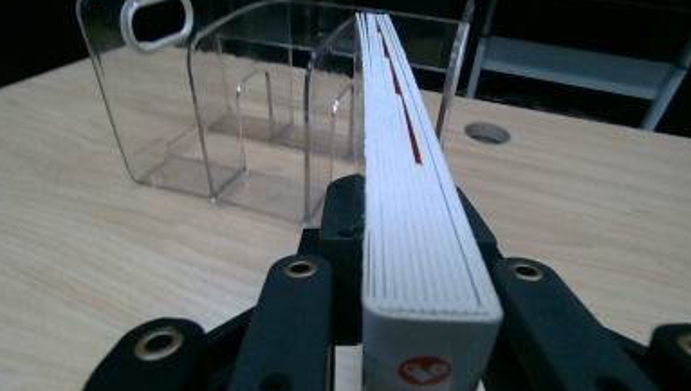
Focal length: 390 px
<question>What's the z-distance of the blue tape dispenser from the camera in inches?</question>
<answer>No blue tape dispenser in this image.</answer>
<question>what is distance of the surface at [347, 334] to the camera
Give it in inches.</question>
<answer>3.1 inches.</answer>
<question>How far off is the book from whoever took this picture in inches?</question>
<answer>2.9 inches.</answer>
